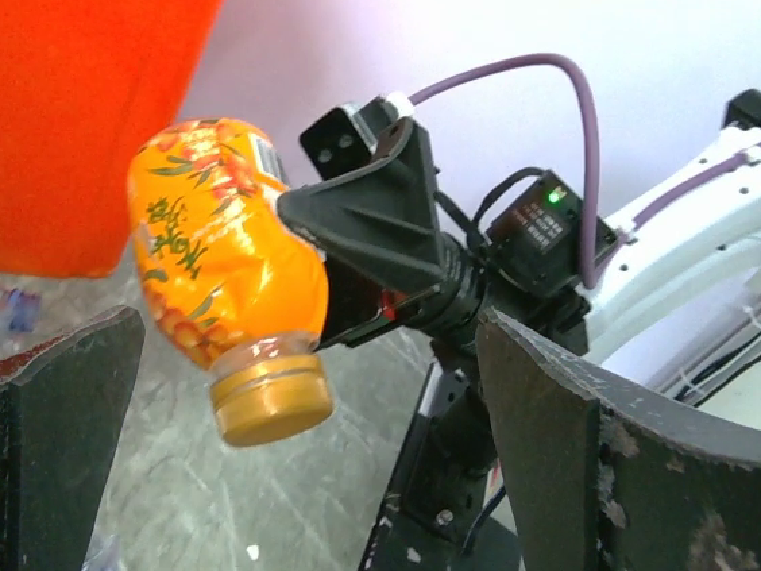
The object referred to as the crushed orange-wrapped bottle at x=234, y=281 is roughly 11.9 cm long.
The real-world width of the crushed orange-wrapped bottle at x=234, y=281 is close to 6.1 cm.
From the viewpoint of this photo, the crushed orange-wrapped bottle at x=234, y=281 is 19.7 cm away.
